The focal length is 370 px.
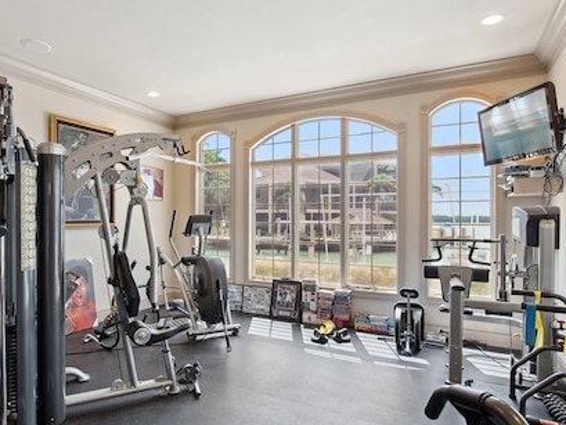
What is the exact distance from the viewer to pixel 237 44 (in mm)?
3712

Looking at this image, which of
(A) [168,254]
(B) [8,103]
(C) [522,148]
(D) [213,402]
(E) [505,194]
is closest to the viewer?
(B) [8,103]

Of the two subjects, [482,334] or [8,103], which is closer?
[8,103]

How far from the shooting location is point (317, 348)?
4188mm

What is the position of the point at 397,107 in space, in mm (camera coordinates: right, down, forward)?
(1383, -1314, 5064)

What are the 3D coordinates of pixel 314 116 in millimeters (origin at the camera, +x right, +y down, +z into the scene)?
(396, -1343, 5485)

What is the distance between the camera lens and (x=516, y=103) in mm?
3734

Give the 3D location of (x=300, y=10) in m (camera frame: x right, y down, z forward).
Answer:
(0.11, -1.64, 3.17)

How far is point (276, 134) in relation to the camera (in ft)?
19.0

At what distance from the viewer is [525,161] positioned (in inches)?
157

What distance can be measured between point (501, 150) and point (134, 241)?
461 centimetres

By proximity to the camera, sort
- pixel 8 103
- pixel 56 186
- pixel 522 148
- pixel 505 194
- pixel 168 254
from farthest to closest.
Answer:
pixel 168 254 > pixel 505 194 > pixel 522 148 > pixel 56 186 > pixel 8 103

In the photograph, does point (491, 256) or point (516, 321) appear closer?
point (516, 321)

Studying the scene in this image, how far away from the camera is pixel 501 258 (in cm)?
364

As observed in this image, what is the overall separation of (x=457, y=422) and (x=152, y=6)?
3811mm

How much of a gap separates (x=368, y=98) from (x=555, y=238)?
8.78 ft

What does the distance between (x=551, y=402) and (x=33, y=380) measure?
3.65 m

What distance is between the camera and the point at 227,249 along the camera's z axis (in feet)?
19.7

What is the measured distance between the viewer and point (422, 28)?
3.66 metres

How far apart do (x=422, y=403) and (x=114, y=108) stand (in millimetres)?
4977

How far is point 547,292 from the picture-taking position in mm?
3098

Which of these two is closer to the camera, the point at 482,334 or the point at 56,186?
the point at 56,186

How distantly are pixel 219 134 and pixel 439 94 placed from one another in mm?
3155
